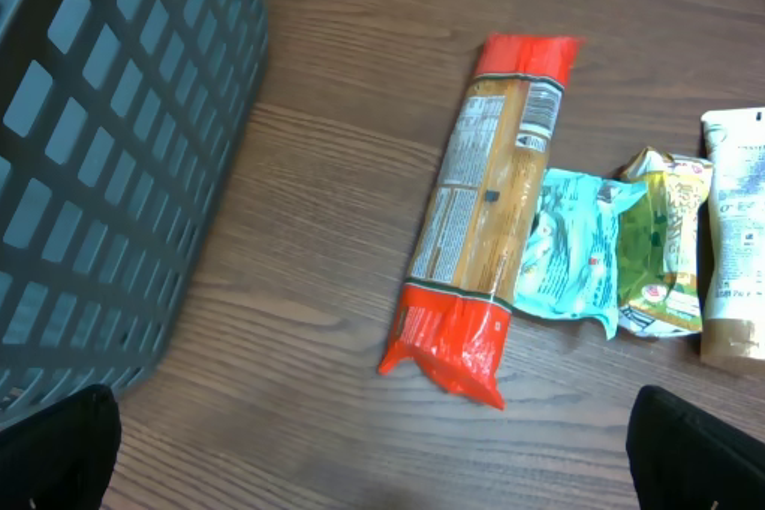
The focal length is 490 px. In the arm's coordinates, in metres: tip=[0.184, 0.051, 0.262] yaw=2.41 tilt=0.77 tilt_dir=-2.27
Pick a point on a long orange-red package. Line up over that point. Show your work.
Long orange-red package: at (451, 320)
Where the gripper would land: (376, 404)
Gap right in the picture: about 0.050 m
Gap up in the picture: about 0.055 m
Picture right, in the arm's axes = (cos(yaw), sin(yaw)) = (cos(2.41), sin(2.41)) = (-0.744, 0.668)
Picture up, in the arm's axes = (-sin(yaw), cos(yaw)) = (-0.668, -0.744)
Move = gap right * picture right + gap up * picture up = 0.050 * (-0.744, 0.668) + 0.055 * (-0.668, -0.744) = (-0.074, -0.008) m
Target = tip + move = (0.184, 0.051) + (-0.074, -0.008) = (0.110, 0.043) m
Distance to move = sqrt((-0.074)^2 + (-0.008)^2) = 0.074 m
Lined up to begin with (within 0.02 m)? 0.074 >= 0.02, so no
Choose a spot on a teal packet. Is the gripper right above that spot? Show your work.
Teal packet: at (565, 290)
Where the gripper would land: (376, 404)
Gap right in the picture: about 0.132 m
Gap up in the picture: about 0.077 m
Picture right, in the arm's axes = (cos(yaw), sin(yaw)) = (cos(2.41), sin(2.41)) = (-0.744, 0.668)
Picture up, in the arm's axes = (-sin(yaw), cos(yaw)) = (-0.668, -0.744)
Move = gap right * picture right + gap up * picture up = 0.132 * (-0.744, 0.668) + 0.077 * (-0.668, -0.744) = (-0.150, 0.031) m
Target = tip + move = (0.184, 0.051) + (-0.150, 0.031) = (0.034, 0.082) m
Distance to move = sqrt((-0.150)^2 + 0.031^2) = 0.153 m
Lined up (within 0.02 m)? 0.153 >= 0.02, so no
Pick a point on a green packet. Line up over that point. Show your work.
Green packet: at (657, 223)
Where the gripper would land: (376, 404)
Gap right in the picture: about 0.197 m
Gap up in the picture: about 0.122 m
Picture right, in the arm's axes = (cos(yaw), sin(yaw)) = (cos(2.41), sin(2.41)) = (-0.744, 0.668)
Picture up, in the arm's axes = (-sin(yaw), cos(yaw)) = (-0.668, -0.744)
Move = gap right * picture right + gap up * picture up = 0.197 * (-0.744, 0.668) + 0.122 * (-0.668, -0.744) = (-0.228, 0.041) m
Target = tip + move = (0.184, 0.051) + (-0.228, 0.041) = (-0.044, 0.092) m
Distance to move = sqrt((-0.228)^2 + 0.041^2) = 0.232 m
Lined up to begin with (within 0.02 m)? 0.232 >= 0.02, so no
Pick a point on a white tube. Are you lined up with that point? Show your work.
White tube: at (761, 138)
Where the gripper would land: (376, 404)
Gap right in the picture: about 0.298 m
Gap up in the picture: about 0.198 m
Picture right, in the arm's axes = (cos(yaw), sin(yaw)) = (cos(2.41), sin(2.41)) = (-0.744, 0.668)
Picture up, in the arm's axes = (-sin(yaw), cos(yaw)) = (-0.668, -0.744)
Move = gap right * picture right + gap up * picture up = 0.298 * (-0.744, 0.668) + 0.198 * (-0.668, -0.744) = (-0.354, 0.052) m
Target = tip + move = (0.184, 0.051) + (-0.354, 0.052) = (-0.170, 0.103) m
Distance to move = sqrt((-0.354)^2 + 0.052^2) = 0.358 m
Lined up (within 0.02 m)? 0.358 >= 0.02, so no
